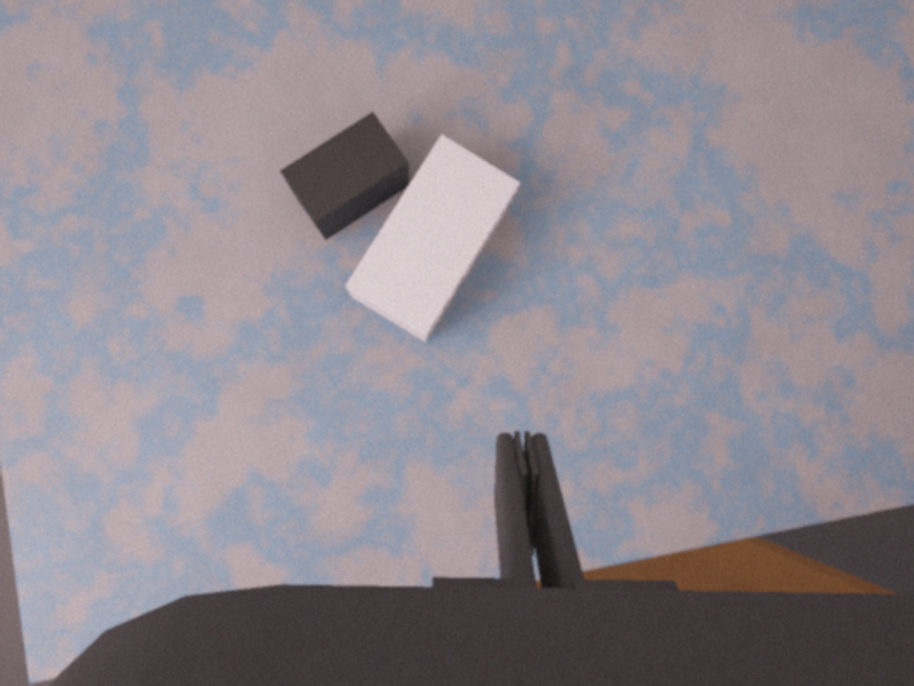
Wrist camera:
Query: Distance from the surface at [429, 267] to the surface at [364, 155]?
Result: about 9.8cm
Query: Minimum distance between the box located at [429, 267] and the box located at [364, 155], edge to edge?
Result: about 0.9cm
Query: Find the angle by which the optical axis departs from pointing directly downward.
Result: about 6°
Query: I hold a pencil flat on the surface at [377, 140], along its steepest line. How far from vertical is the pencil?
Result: about 90°
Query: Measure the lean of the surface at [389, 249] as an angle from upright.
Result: about 90°
